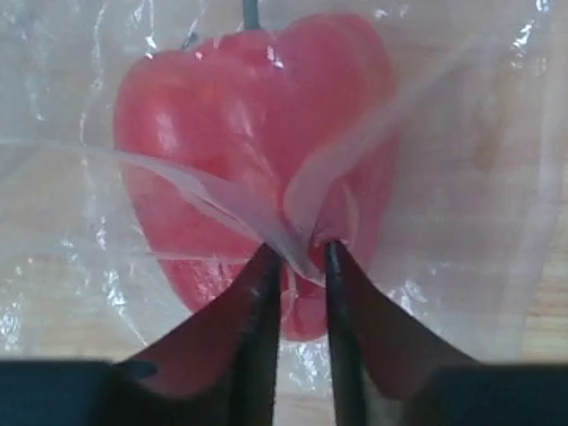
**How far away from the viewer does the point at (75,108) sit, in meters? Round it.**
0.23 meters

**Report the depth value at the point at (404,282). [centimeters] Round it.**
20 centimeters

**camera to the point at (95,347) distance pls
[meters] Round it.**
0.24 meters

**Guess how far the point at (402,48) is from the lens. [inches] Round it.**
8 inches

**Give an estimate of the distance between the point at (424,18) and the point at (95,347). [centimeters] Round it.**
17 centimeters

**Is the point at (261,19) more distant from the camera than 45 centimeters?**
No

